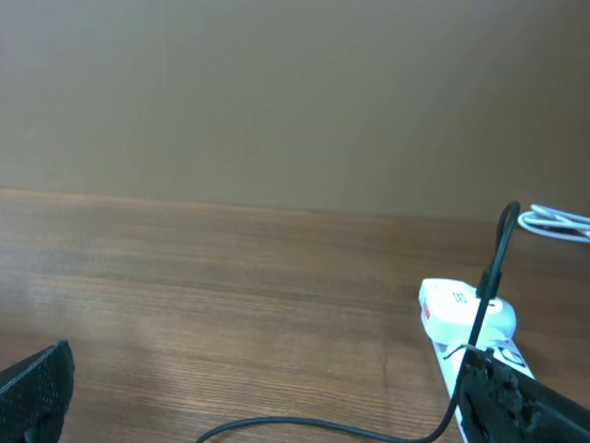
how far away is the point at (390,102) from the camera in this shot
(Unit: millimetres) Roughly 564 millimetres from the viewpoint.
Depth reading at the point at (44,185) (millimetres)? That's 648 millimetres.
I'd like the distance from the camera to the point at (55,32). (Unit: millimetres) Looks like 542 millimetres.
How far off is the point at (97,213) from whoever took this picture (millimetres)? Roughly 585 millimetres from the viewpoint.
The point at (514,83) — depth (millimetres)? Roughly 545 millimetres.
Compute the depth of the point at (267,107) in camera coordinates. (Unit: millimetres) The point at (267,107) sits about 574 millimetres away.
